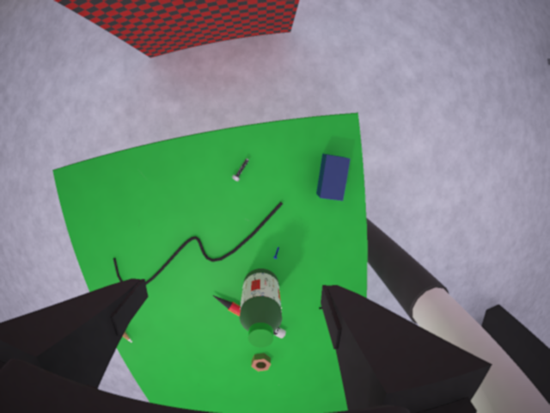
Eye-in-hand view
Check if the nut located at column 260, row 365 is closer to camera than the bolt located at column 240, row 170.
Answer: Nope.
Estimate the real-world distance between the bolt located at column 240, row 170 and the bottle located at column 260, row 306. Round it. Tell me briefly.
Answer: I'd say 7 in.
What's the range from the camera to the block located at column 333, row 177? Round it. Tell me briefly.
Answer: 14 in.
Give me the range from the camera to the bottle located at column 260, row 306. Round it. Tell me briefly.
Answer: Roughly 13 in from the viewpoint.
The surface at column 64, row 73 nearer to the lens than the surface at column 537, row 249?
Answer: Yep.
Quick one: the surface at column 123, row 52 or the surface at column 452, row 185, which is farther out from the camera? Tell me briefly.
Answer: My answer is the surface at column 452, row 185.
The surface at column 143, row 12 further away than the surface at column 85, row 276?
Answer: Yep.
